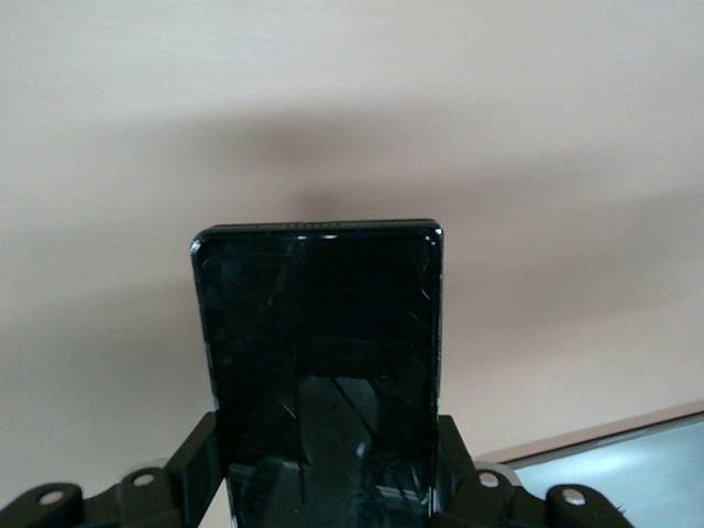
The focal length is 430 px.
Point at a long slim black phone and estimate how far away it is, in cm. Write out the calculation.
Pixel: (321, 312)
Edges: (210, 373), (438, 373)
Size in pixels = 438 - 210 = 228 px
Real size ≈ 7.1 cm
Depth = focal length × real size / size in pixels = 430 × 7.1 / 228 = 13.4 cm
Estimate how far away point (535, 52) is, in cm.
25.2
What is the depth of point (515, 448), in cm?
38.8
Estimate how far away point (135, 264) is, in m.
0.254
